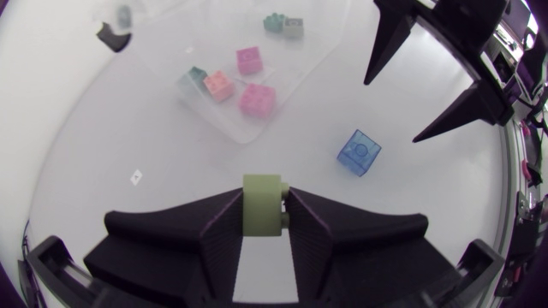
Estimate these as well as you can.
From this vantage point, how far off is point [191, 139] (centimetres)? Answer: 21.7
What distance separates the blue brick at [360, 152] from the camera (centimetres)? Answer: 16.5
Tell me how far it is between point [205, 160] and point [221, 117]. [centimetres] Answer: 5.5
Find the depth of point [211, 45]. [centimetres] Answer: 29.9
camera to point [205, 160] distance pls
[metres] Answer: 0.203
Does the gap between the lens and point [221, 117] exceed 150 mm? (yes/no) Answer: yes
